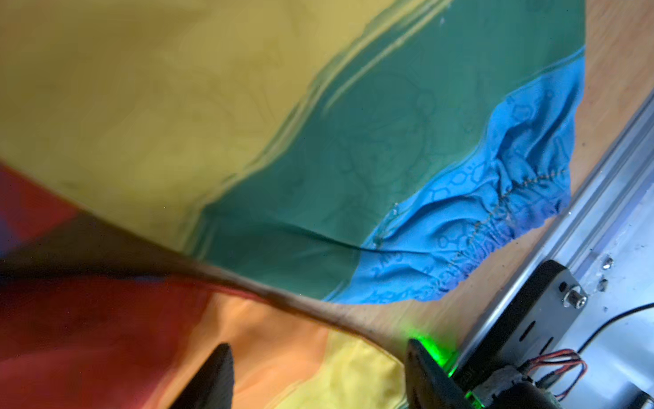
Estimate how far the surface at (x=207, y=8) lies from the surface at (x=47, y=253) in the physical scene.
Options: 0.035m | 0.050m | 0.072m
Answer:
0.072m
Can you tell how far the surface at (x=85, y=285) is from the camera?
Options: 0.045m | 0.078m
Answer:
0.078m
Does the surface at (x=165, y=8) or the surface at (x=458, y=213) sit farther from the camera?
Options: the surface at (x=458, y=213) | the surface at (x=165, y=8)
Answer:
the surface at (x=458, y=213)
Do you think the surface at (x=470, y=36) or the surface at (x=107, y=110) is closer to the camera?
Options: the surface at (x=470, y=36) | the surface at (x=107, y=110)
Answer:
the surface at (x=107, y=110)
What distance is the surface at (x=207, y=8) from the camera at?
Options: 0.035m | 0.071m | 0.017m | 0.143m
Answer:
0.071m
Please give distance of the surface at (x=107, y=110) from the surface at (x=165, y=8).
Options: 0.059m | 0.027m | 0.012m
Answer:
0.027m
